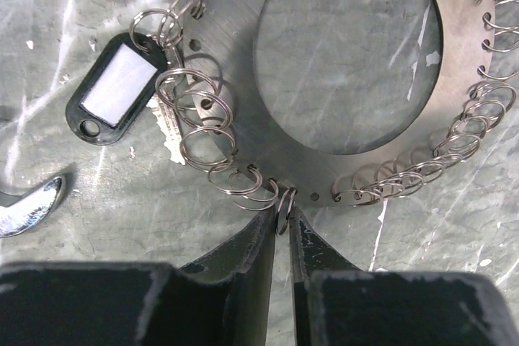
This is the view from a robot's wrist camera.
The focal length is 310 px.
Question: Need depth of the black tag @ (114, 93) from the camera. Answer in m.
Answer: Around 0.119 m.

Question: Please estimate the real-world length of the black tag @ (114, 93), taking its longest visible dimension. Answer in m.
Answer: Around 0.048 m long.

